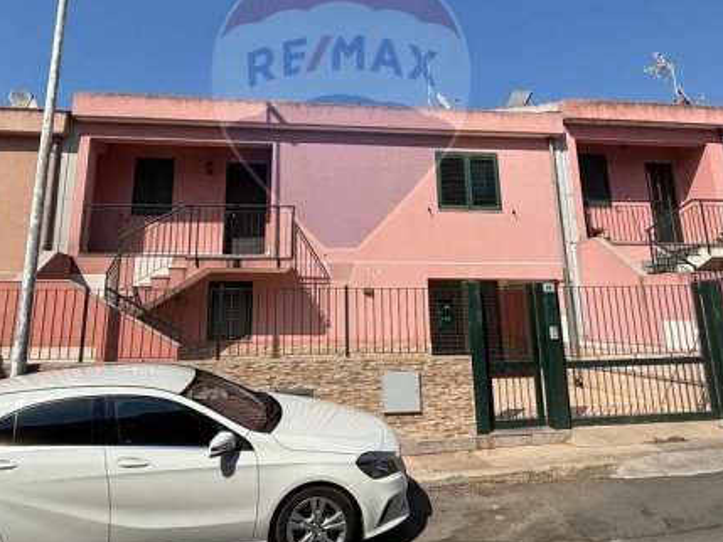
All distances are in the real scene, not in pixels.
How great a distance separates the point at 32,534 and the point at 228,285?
921cm

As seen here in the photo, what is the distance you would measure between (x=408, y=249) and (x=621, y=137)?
676 cm

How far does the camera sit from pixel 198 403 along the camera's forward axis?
4938mm

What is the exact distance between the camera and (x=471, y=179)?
14665 mm

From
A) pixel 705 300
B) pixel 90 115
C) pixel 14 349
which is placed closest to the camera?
pixel 14 349

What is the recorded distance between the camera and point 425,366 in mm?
9007

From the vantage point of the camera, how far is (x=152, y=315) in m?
12.6

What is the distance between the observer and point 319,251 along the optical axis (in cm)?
1393

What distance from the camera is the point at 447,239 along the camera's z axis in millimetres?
14411

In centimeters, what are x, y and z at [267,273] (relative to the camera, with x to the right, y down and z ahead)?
(-214, -3, 1284)

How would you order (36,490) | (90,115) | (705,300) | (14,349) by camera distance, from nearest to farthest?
(36,490), (14,349), (705,300), (90,115)

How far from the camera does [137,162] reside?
47.0ft

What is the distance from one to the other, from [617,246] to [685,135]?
13.3ft

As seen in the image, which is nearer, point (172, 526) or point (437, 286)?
point (172, 526)

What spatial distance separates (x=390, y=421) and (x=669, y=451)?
146 inches

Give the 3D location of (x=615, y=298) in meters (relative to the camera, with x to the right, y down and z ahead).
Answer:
(5.81, 0.51, 13.64)

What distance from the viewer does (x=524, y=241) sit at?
579 inches

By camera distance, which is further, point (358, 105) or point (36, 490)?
point (358, 105)

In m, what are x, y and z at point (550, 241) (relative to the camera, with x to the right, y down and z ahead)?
(4.78, -0.87, 14.79)

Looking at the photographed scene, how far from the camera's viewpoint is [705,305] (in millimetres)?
9817

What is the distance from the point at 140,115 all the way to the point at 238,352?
6.19 meters

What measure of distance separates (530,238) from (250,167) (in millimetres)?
7453

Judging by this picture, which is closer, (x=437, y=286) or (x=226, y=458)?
(x=226, y=458)
